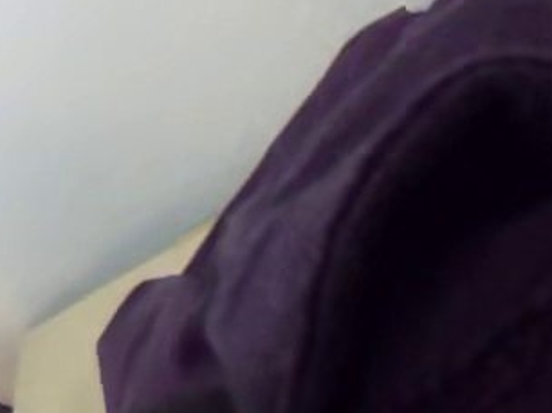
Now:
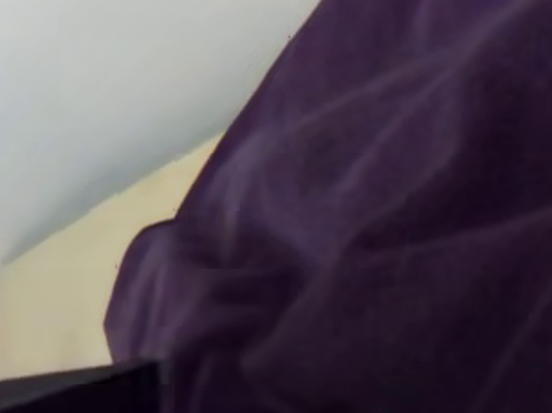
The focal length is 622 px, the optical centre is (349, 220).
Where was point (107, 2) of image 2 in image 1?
[136, 79]
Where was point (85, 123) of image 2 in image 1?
[114, 193]
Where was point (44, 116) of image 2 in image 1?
[74, 185]
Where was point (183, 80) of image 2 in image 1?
[208, 154]
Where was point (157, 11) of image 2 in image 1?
[184, 89]
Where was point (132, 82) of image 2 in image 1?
[159, 155]
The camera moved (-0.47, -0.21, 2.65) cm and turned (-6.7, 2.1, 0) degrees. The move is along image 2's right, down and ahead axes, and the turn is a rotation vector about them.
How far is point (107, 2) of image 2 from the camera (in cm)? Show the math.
In image 1: (136, 79)
Lens distortion: too large to triangulate
Depth by eye ≈ 50.0 cm
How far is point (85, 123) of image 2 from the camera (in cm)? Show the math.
In image 1: (114, 193)
Lens distortion: too large to triangulate
Depth by eye ≈ 67.6 cm
